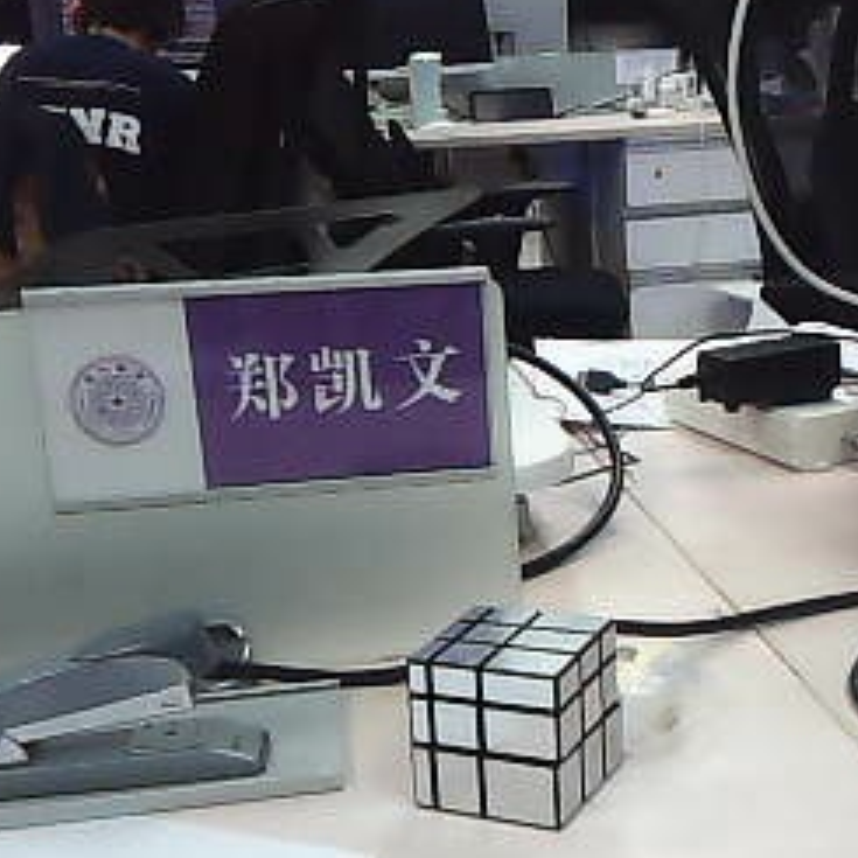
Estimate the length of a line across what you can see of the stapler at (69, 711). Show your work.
Actual size ≈ 4.9 cm
Opposite edges: (64, 657), (77, 793)
Size in the image = √((77 - 64)² + (793 - 657)²) = 137 px
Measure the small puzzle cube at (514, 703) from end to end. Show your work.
Actual size ≈ 7.5 cm
Opposite edges: (514, 611), (514, 821)
Size in the image = 821 - 611 = 210 px
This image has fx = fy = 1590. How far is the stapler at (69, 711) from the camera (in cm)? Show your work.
Distance from the camera = focal length · actual size / size in the image = 1590 · 4.9 / 137 = 56.9 cm
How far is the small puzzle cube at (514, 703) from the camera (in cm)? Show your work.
Distance from the camera = focal length · actual size / size in the image = 1590 · 7.5 / 210 = 56.8 cm
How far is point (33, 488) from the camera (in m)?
0.640
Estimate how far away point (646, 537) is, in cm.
84.2
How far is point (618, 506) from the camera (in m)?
0.891
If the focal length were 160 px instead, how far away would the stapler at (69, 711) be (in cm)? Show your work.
Distance from the camera = focal length · actual size / size in the image = 160 · 4.9 / 137 = 5.7 cm
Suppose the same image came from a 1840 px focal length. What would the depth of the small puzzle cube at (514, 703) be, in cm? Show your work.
Distance from the camera = focal length · actual size / size in the image = 1840 · 7.5 / 210 = 65.7 cm
